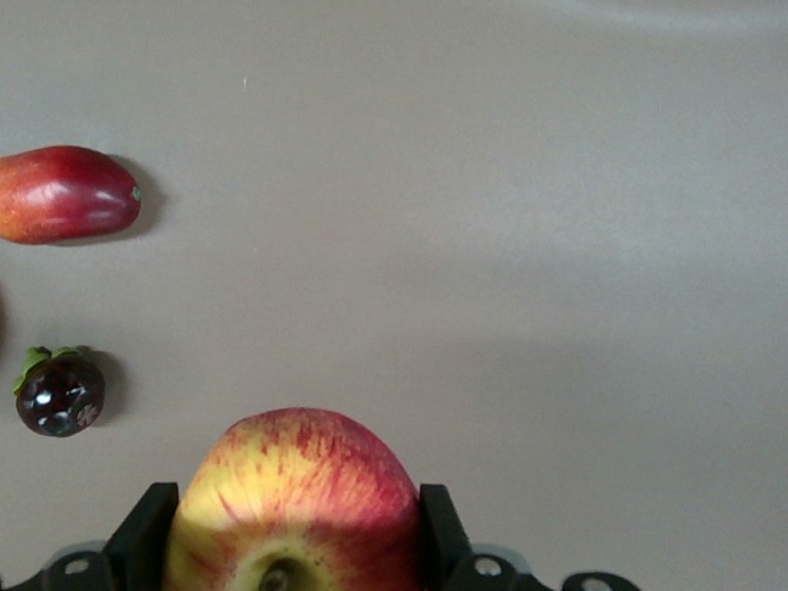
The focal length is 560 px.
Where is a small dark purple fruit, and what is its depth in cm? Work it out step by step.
Location: (61, 384)
Edge pixels: (59, 348), (59, 436)
Span in pixels = 436 - 348 = 88 px
Physical span ~ 6.4 cm
Distance from the camera = focal length * physical span / span in pixels = 560 * 6.4 / 88 = 40.7 cm
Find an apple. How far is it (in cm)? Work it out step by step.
Location: (294, 554)
Edge pixels: (170, 531), (419, 531)
Span in pixels = 419 - 170 = 249 px
Physical span ~ 5.9 cm
Distance from the camera = focal length * physical span / span in pixels = 560 * 5.9 / 249 = 13.3 cm
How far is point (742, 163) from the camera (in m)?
0.430
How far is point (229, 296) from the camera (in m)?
0.432
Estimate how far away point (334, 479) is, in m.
0.124
